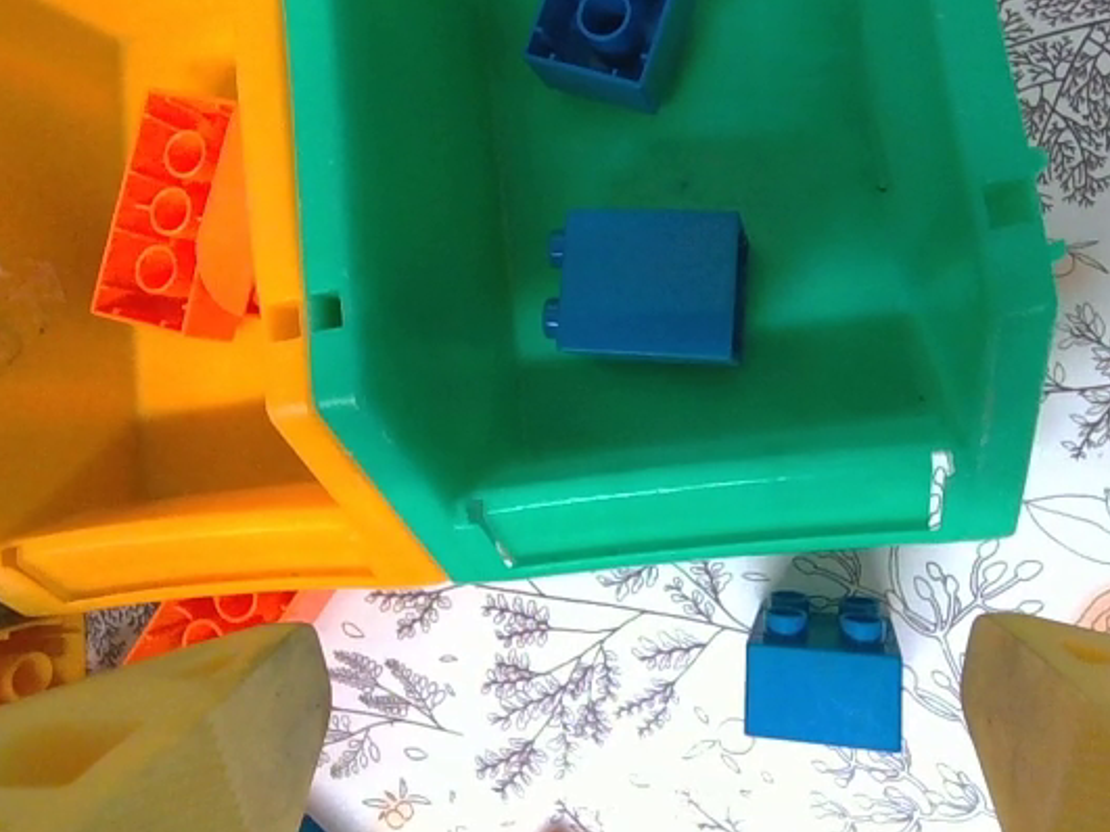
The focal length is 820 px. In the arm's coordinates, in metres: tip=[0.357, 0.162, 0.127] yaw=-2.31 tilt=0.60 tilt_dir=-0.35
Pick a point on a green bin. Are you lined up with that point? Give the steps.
Green bin: at (964, 159)
Where the gripper would land if lowered straight down: (735, 559)
Offset right in the image ≈ 0.042 m
Offset up in the image ≈ 0.065 m
Image right, in the arm's axes = (cos(yaw), sin(yaw)) = (cos(-2.31), sin(-2.31)) = (-0.674, -0.739)
Image up, in the arm's axes = (-sin(yaw), cos(yaw)) = (0.739, -0.674)
Move = offset right × image right + offset up × image up = 0.042 × (-0.674, -0.739) + 0.065 × (0.739, -0.674) = (0.020, -0.075) m
New position = tip + move = (0.357, 0.162) + (0.020, -0.075) = (0.377, 0.087) m
Length of the move = √(0.020² + (-0.075)²) = 0.078 m
Lined up (within 0.02 m)? 0.078 ≥ 0.02, so no
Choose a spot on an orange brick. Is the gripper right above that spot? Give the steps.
Orange brick: at (164, 212)
Where the gripper would land if lowered straight down: (735, 559)
Offset right in the image ≈ -0.155 m
Offset up in the image ≈ 0.088 m
Image right, in the arm's axes = (cos(yaw), sin(yaw)) = (cos(-2.31), sin(-2.31)) = (-0.674, -0.739)
Image up, in the arm's axes = (-sin(yaw), cos(yaw)) = (0.739, -0.674)
Move = offset right × image right + offset up × image up = -0.155 × (-0.674, -0.739) + 0.088 × (0.739, -0.674) = (0.170, 0.055) m
New position = tip + move = (0.357, 0.162) + (0.170, 0.055) = (0.527, 0.217) m
Length of the move = √(0.170² + 0.055²) = 0.179 m
Lined up (within 0.02 m)? 0.179 ≥ 0.02, so no
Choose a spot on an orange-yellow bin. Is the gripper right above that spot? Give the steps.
Orange-yellow bin: at (86, 536)
Where the gripper would land if lowered straight down: (735, 559)
Offset right in the image ≈ -0.152 m
Offset up in the image ≈ 0.003 m
Image right, in the arm's axes = (cos(yaw), sin(yaw)) = (cos(-2.31), sin(-2.31)) = (-0.674, -0.739)
Image up, in the arm's axes = (-sin(yaw), cos(yaw)) = (0.739, -0.674)
Move = offset right × image right + offset up × image up = -0.152 × (-0.674, -0.739) + 0.003 × (0.739, -0.674) = (0.105, 0.110) m
New position = tip + move = (0.357, 0.162) + (0.105, 0.110) = (0.462, 0.272) m
Length of the move = √(0.105² + 0.110²) = 0.152 m
Lined up (within 0.02 m)? 0.152 ≥ 0.02, so no
